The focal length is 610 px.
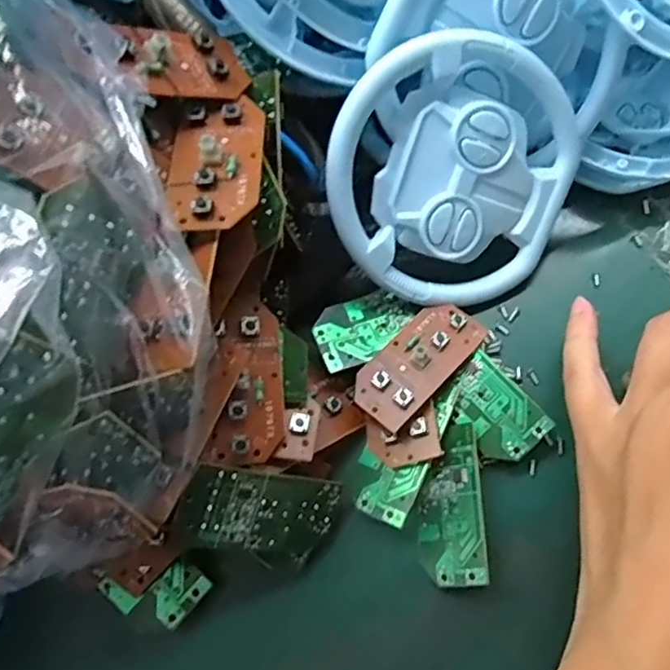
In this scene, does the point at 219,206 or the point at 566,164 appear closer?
the point at 219,206

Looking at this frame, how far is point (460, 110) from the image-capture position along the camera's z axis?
0.766 ft

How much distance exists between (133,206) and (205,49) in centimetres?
7.4

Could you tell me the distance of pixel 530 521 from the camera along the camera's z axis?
230 millimetres

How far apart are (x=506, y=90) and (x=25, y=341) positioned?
0.192 metres

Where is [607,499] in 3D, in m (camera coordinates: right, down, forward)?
(0.090, 0.054, 0.188)

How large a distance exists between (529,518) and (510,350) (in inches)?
2.80

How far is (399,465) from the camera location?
236 millimetres

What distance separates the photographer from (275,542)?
227mm

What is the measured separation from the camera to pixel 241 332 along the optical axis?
0.225 m

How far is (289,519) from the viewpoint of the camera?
0.228m

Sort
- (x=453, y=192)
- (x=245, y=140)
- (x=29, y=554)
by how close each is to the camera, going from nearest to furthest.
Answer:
1. (x=29, y=554)
2. (x=245, y=140)
3. (x=453, y=192)

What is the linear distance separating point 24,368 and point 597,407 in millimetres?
178

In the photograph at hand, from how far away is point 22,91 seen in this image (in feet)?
0.627

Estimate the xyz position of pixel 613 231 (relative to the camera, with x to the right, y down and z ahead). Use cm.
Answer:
(13.0, -4.8, 27.0)

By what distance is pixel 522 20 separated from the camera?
230 mm

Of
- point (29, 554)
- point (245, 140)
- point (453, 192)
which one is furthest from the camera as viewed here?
point (453, 192)

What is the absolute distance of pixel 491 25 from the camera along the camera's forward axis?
229 millimetres

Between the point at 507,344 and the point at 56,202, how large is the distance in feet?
0.571

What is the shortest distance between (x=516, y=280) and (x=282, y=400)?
11.4 centimetres

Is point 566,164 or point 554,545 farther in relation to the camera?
point 566,164

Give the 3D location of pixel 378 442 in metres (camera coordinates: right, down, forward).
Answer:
(0.019, 0.044, 0.244)

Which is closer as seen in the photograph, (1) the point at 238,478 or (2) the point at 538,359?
(1) the point at 238,478
